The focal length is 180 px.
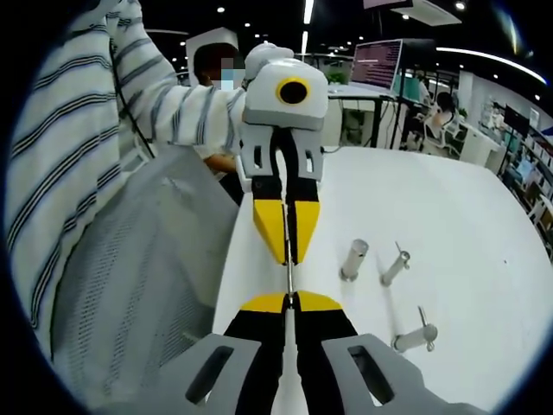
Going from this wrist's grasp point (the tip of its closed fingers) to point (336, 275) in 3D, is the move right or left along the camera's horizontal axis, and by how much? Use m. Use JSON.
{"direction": "right", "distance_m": 0.063}

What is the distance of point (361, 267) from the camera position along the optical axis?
228mm

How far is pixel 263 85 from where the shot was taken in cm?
12.3

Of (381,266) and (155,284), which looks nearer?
(155,284)

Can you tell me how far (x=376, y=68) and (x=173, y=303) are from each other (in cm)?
87.6

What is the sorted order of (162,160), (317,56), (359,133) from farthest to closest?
(317,56) > (359,133) > (162,160)

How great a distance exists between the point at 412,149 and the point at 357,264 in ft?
8.691

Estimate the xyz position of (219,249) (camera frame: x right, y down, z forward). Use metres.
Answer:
(-0.105, 0.060, 0.273)

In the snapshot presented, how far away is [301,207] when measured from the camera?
136 millimetres

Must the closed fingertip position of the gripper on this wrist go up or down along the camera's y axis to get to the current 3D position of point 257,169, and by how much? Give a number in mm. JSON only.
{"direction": "up", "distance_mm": 95}

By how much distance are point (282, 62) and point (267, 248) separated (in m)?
0.232

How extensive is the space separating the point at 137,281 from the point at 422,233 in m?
0.432

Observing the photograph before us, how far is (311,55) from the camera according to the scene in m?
3.625

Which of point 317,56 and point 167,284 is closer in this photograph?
point 167,284

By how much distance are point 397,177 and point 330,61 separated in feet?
17.082

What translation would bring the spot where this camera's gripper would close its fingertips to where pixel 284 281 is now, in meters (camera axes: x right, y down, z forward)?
(-0.005, 0.028, 0.097)

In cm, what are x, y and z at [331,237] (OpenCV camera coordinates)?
(7.0, 4.0, 27.2)

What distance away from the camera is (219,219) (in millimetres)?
294

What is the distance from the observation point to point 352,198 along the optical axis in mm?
338

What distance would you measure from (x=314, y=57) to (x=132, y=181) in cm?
550.0

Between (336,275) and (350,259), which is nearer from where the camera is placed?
(350,259)

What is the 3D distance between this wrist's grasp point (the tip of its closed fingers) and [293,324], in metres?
0.085

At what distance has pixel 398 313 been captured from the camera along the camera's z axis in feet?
0.560

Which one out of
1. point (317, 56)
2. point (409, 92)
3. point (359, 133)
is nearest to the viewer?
point (409, 92)

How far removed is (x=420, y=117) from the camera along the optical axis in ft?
5.437

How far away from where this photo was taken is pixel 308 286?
0.703ft

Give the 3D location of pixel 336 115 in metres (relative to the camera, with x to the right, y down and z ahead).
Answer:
(0.293, -0.548, 0.916)
